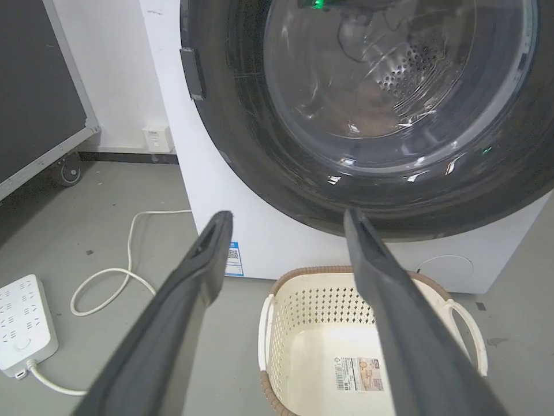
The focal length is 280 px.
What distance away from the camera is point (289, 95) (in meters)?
0.407

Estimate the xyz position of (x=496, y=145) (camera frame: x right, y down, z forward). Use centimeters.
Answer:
(28.5, -8.1, 34.4)

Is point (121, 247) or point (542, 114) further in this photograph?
point (121, 247)

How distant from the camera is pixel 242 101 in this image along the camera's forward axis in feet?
1.251

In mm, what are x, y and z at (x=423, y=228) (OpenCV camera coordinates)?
(221, 31, 413)

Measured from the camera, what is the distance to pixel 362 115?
41.9 cm

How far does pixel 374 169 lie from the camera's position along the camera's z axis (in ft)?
1.404

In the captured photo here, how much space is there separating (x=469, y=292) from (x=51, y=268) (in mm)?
1017

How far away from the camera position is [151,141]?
1.090m

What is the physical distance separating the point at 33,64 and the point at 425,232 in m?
1.122

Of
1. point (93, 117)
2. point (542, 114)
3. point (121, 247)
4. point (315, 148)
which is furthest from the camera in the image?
point (93, 117)

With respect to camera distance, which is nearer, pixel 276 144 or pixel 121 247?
pixel 276 144

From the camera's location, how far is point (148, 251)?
2.547ft

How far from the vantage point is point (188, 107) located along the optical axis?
41.2 centimetres

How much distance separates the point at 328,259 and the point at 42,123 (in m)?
0.952

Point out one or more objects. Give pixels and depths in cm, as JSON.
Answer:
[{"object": "white washing machine", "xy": [270, 248], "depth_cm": 57.7}, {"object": "cream perforated basket", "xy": [328, 341], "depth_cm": 54.9}]

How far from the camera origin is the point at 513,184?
0.354 m

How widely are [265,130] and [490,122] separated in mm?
301
